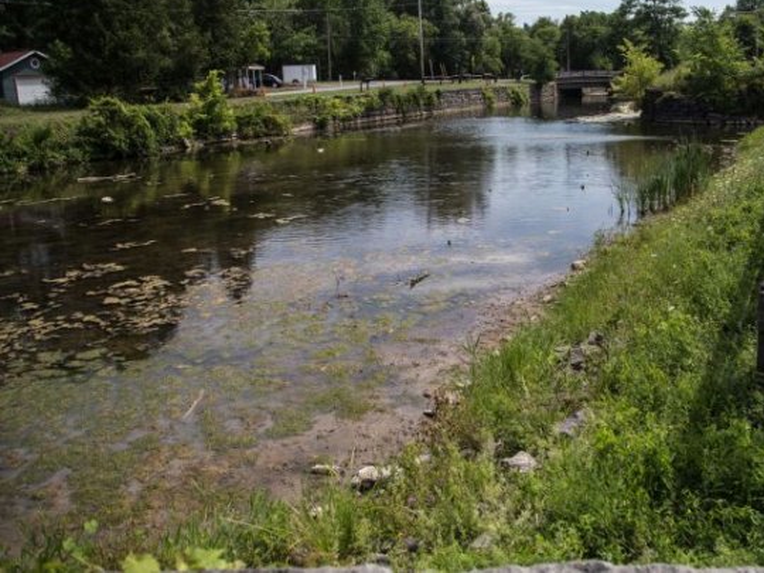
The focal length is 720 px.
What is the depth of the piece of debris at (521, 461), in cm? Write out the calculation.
Edges: (500, 461), (537, 461)
Actual size ≈ 28.4 cm
Apparent size = 537 - 500 = 37 px
Depth = focal length * actual size / apparent size = 720 * 28.4 / 37 = 552.6 cm
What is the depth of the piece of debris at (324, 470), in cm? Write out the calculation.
Edges: (309, 469), (339, 471)
Actual size ≈ 28.2 cm
Apparent size = sqrt((339 - 309)^2 + (471 - 469)^2) = 30 px
Depth = focal length * actual size / apparent size = 720 * 28.2 / 30 = 676.8 cm
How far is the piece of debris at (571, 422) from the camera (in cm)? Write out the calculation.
Edges: (555, 433), (589, 412)
Actual size ≈ 33.7 cm
Apparent size = sqrt((589 - 555)^2 + (433 - 412)^2) = 40 px
Depth = focal length * actual size / apparent size = 720 * 33.7 / 40 = 606.6 cm
